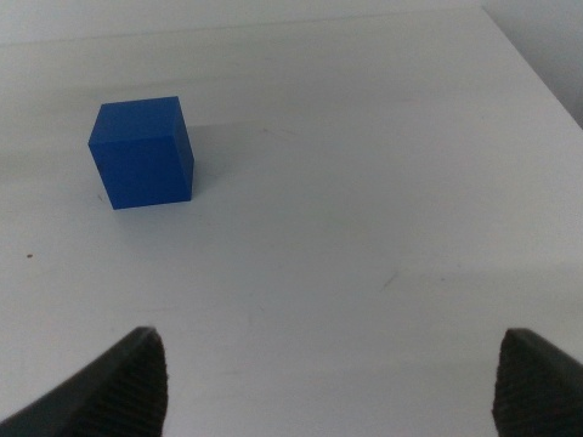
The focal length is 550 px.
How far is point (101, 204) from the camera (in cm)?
37.4
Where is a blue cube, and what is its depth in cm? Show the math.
Location: (142, 153)
Edge pixels: (135, 101), (147, 206)
Size in the image = √((147 − 135)² + (206 − 101)²) = 106 px
Actual size ≈ 7.1 cm
Depth = focal length × actual size ÷ size in the image = 550 × 7.1 ÷ 106 = 36.8 cm
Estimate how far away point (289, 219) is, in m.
0.350
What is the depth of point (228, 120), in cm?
44.8
